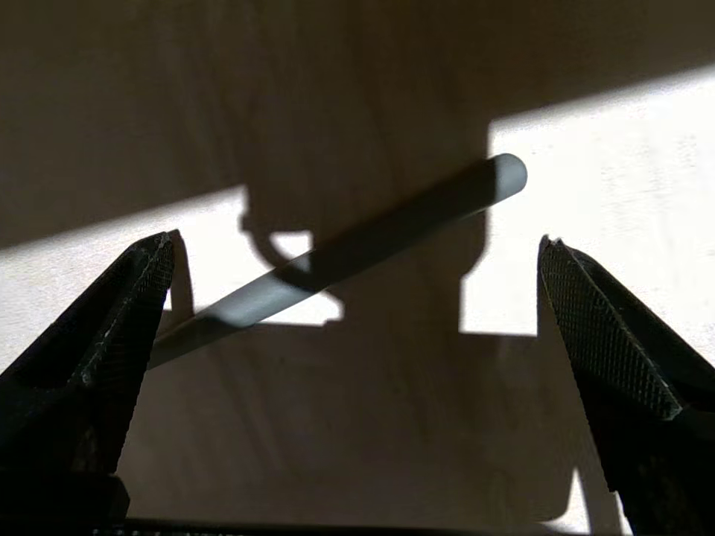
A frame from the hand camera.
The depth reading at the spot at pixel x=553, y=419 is 13.3 centimeters.
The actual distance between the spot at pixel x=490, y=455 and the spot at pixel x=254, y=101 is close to 11.5 centimeters.
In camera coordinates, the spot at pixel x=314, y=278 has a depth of 12.5 centimeters.
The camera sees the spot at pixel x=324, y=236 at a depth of 12.4 centimeters.
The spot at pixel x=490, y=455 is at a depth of 13.7 centimeters.
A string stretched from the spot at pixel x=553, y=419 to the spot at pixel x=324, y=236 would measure 7.9 centimeters.
